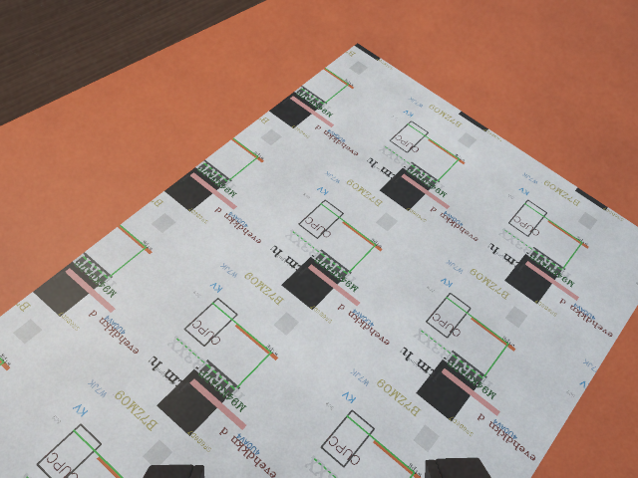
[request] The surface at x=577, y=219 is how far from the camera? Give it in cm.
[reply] 36.4cm
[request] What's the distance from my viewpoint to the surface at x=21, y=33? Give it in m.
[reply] 1.246m
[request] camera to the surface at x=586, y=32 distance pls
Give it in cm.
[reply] 45.3cm
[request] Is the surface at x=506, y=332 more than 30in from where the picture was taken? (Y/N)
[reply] N
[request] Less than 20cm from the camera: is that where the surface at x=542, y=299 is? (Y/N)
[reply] N
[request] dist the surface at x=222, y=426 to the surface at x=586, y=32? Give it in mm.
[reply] 347mm
